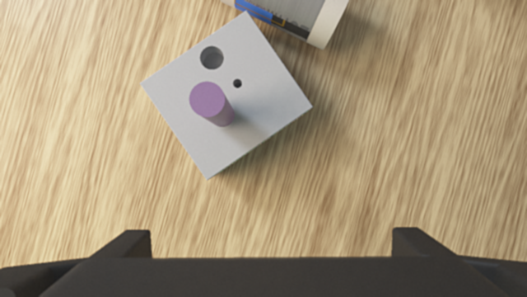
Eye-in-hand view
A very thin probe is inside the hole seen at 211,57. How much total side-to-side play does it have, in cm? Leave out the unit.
1.8
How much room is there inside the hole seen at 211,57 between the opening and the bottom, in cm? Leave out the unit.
1.6
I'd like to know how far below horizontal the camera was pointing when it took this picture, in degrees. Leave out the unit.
89
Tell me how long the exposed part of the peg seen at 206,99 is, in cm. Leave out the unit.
6.9
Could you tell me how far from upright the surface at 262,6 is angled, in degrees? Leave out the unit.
28
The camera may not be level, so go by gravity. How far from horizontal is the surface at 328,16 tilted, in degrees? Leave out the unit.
31
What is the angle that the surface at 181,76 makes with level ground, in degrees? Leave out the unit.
0
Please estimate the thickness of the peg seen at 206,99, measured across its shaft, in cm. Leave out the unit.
1.9
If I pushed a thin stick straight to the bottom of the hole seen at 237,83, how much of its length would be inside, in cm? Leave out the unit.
1.3
